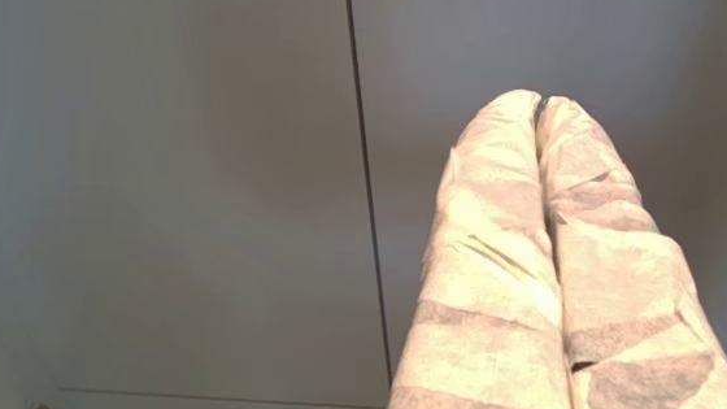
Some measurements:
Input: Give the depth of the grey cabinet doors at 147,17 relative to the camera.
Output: 76.5 centimetres
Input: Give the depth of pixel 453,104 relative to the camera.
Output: 77.9 centimetres
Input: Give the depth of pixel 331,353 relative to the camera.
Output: 108.6 centimetres
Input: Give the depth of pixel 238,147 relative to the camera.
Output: 86.1 centimetres
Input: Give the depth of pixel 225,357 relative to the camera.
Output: 112.6 centimetres
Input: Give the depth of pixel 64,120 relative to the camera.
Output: 86.5 centimetres
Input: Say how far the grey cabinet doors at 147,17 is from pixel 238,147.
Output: 15.8 centimetres
